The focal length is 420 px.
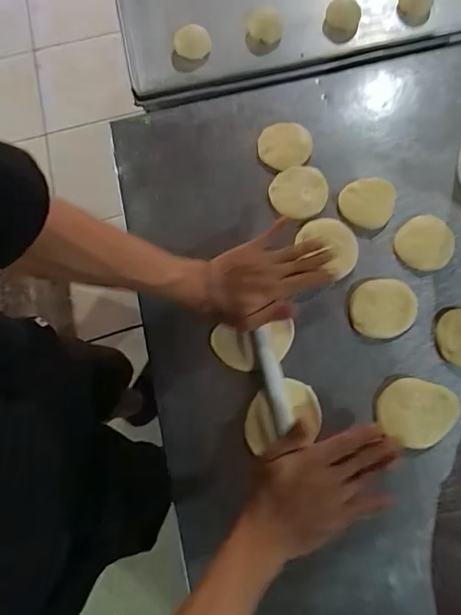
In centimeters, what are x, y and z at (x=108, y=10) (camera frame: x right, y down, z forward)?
(-47.4, -114.6, 151.7)

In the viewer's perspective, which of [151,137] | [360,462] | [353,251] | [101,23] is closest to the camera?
[360,462]

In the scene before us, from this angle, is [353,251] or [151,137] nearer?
[353,251]

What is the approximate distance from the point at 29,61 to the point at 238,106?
1.524m

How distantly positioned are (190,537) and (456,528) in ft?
0.932

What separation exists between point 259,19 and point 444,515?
0.722 m

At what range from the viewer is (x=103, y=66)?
5.080 ft

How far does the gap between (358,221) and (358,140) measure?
128mm

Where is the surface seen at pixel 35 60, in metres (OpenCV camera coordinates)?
(-0.776, -0.994, 1.646)

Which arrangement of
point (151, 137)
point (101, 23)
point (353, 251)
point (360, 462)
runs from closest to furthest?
1. point (360, 462)
2. point (353, 251)
3. point (151, 137)
4. point (101, 23)

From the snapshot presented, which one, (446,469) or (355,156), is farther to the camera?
(355,156)

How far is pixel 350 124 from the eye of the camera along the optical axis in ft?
1.813

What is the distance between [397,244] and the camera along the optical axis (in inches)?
20.34

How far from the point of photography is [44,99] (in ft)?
5.192

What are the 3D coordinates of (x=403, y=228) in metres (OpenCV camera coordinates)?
(0.227, -0.104, 0.517)

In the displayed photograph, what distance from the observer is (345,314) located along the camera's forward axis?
0.533 m

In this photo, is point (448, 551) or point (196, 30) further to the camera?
point (196, 30)

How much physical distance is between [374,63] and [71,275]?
0.521 metres

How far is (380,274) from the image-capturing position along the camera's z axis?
0.528 metres

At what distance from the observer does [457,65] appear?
552 mm

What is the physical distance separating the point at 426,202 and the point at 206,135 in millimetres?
322

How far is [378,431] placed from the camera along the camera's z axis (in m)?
0.462

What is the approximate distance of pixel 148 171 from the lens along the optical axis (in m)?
0.575
